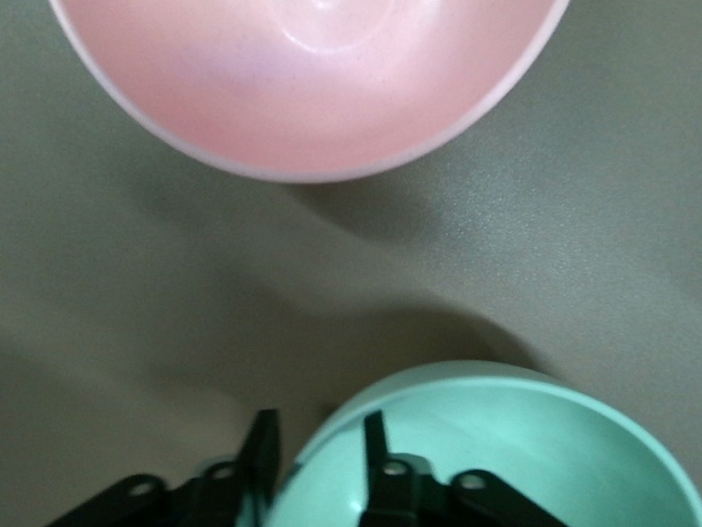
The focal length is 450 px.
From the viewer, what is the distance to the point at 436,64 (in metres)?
0.137

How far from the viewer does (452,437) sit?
167 mm

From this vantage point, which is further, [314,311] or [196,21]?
[314,311]

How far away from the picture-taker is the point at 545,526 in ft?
0.302

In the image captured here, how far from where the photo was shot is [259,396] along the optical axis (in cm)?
18.0

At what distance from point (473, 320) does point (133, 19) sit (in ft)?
0.481

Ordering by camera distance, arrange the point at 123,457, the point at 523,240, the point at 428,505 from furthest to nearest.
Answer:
the point at 123,457
the point at 523,240
the point at 428,505

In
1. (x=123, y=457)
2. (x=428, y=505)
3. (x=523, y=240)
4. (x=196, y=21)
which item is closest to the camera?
(x=428, y=505)

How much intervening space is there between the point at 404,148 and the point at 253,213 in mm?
74

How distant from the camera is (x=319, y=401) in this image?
7.06 inches

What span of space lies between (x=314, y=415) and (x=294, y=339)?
3.4 cm

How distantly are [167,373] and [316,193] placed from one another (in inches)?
3.77

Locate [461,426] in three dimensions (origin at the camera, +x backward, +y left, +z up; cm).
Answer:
(-16.5, -4.1, -6.1)

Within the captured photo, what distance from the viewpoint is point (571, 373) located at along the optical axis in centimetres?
17.1

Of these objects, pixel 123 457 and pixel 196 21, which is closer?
pixel 196 21

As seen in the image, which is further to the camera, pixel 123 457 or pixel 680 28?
pixel 123 457

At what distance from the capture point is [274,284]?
0.171 m

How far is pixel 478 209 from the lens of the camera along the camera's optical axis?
0.162 metres

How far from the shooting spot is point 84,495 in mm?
196

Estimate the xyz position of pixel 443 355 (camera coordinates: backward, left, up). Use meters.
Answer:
(-0.172, -0.036, -0.036)

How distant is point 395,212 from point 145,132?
97mm

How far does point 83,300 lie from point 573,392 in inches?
7.16

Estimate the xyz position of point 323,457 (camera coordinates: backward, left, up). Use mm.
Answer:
(-158, 10, -69)
